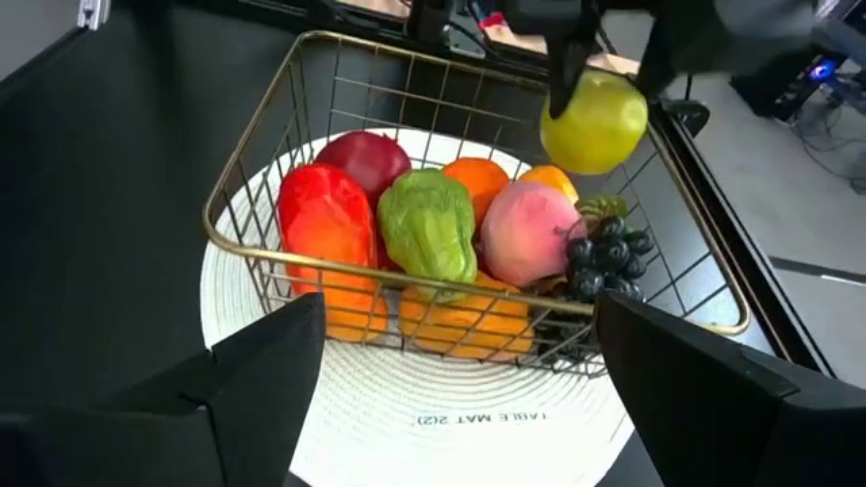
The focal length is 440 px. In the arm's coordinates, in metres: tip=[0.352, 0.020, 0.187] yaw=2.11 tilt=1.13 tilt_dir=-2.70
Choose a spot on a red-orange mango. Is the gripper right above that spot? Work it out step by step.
Red-orange mango: at (325, 244)
Where the gripper would land: below the image
Gap right in the image ≈ -0.051 m
Gap up in the image ≈ 0.120 m
Image right, in the arm's axes = (cos(yaw), sin(yaw)) = (cos(2.11), sin(2.11)) = (-0.513, 0.858)
Image up, in the arm's axes = (-sin(yaw), cos(yaw)) = (-0.858, -0.513)
Move = gap right * image right + gap up * image up = -0.051 * (-0.513, 0.858) + 0.120 * (-0.858, -0.513) = (-0.077, -0.105) m
New position = tip + move = (0.352, 0.020) + (-0.077, -0.105) = (0.275, -0.085) m
Length of the move = sqrt((-0.077)^2 + (-0.105)^2) = 0.130 m
Lined up (within 0.02 m)? 0.130 >= 0.02, so no
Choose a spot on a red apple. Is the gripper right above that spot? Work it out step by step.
Red apple: at (361, 160)
Where the gripper would land: below the image
Gap right in the image ≈ -0.038 m
Gap up in the image ≈ 0.202 m
Image right, in the arm's axes = (cos(yaw), sin(yaw)) = (cos(2.11), sin(2.11)) = (-0.513, 0.858)
Image up, in the arm's axes = (-sin(yaw), cos(yaw)) = (-0.858, -0.513)
Move = gap right * image right + gap up * image up = -0.038 * (-0.513, 0.858) + 0.202 * (-0.858, -0.513) = (-0.154, -0.136) m
New position = tip + move = (0.352, 0.020) + (-0.154, -0.136) = (0.198, -0.116) m
Length of the move = sqrt((-0.154)^2 + (-0.136)^2) = 0.205 m
Lined up (within 0.02 m)? 0.205 >= 0.02, so no
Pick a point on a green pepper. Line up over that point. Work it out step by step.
Green pepper: at (426, 226)
Where the gripper would land: below the image
Gap right in the image ≈ 0.007 m
Gap up in the image ≈ 0.127 m
Image right, in the arm's axes = (cos(yaw), sin(yaw)) = (cos(2.11), sin(2.11)) = (-0.513, 0.858)
Image up, in the arm's axes = (-sin(yaw), cos(yaw)) = (-0.858, -0.513)
Move = gap right * image right + gap up * image up = 0.007 * (-0.513, 0.858) + 0.127 * (-0.858, -0.513) = (-0.113, -0.059) m
New position = tip + move = (0.352, 0.020) + (-0.113, -0.059) = (0.239, -0.039) m
Length of the move = sqrt((-0.113)^2 + (-0.059)^2) = 0.127 m
Lined up before the move (within 0.02 m)? 0.127 >= 0.02, so no
